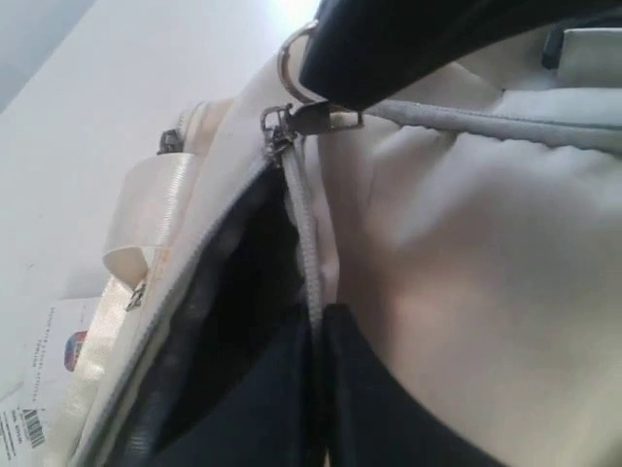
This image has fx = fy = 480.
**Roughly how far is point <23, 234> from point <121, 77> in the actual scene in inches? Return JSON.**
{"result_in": 6.7}

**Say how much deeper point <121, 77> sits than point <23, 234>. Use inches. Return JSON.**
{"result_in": 2.8}

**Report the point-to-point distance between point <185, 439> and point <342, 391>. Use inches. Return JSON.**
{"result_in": 1.0}

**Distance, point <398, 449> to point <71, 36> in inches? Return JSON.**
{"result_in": 21.9}

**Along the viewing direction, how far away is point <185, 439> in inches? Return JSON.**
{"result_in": 2.6}

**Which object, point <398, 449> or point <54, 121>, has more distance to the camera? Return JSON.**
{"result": "point <54, 121>"}

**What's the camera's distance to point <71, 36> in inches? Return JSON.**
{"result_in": 19.9}

